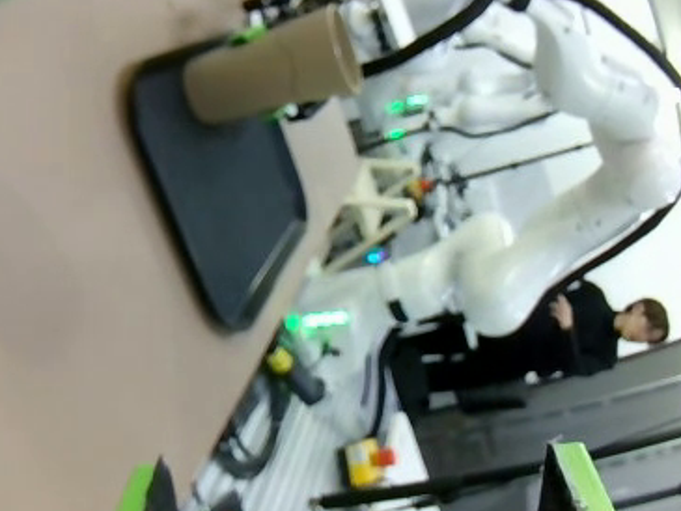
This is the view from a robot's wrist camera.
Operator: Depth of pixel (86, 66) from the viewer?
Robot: 48.5 cm
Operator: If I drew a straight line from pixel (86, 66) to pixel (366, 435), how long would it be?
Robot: 100.2 cm
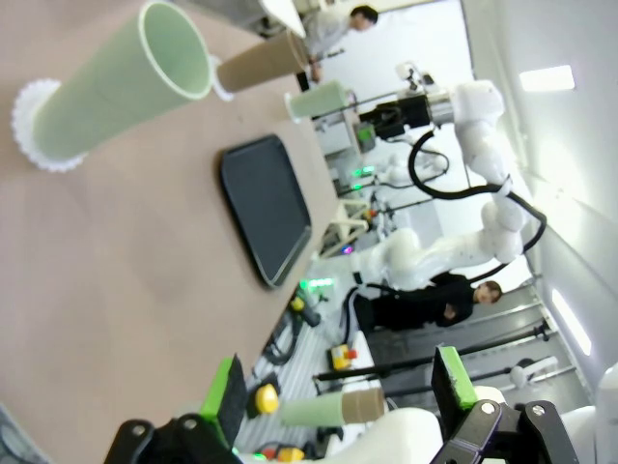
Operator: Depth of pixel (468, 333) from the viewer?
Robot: 356.6 cm
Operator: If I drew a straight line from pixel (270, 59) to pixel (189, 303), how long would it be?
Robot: 44.8 cm
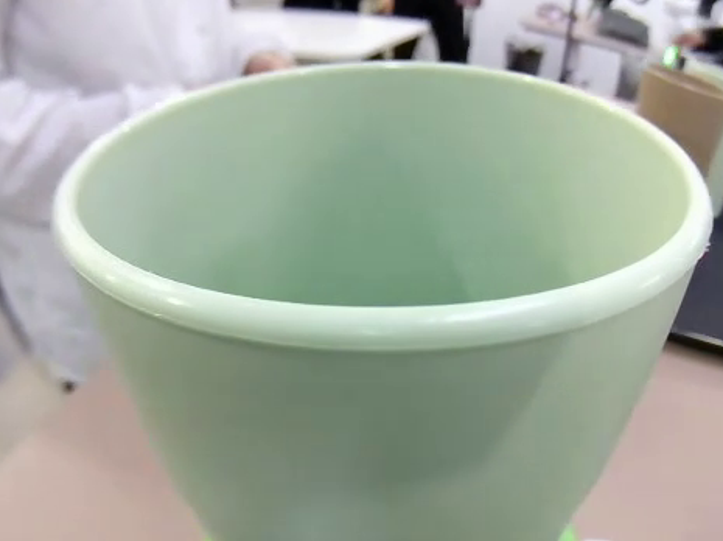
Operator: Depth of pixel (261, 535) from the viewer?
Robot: 6.4 cm
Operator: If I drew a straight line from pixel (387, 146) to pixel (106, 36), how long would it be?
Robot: 45.6 cm
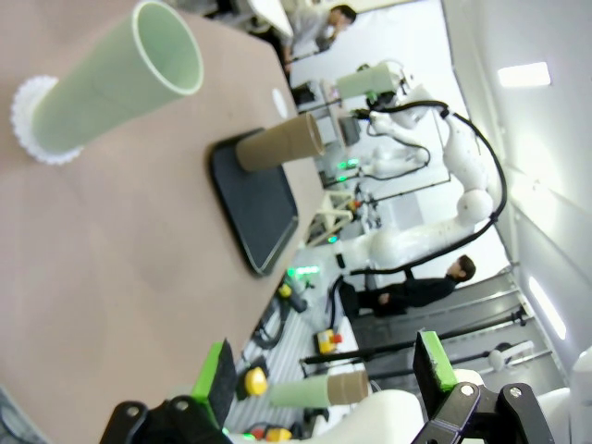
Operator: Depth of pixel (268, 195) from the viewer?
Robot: 75.2 cm
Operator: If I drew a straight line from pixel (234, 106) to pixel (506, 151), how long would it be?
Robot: 349.0 cm
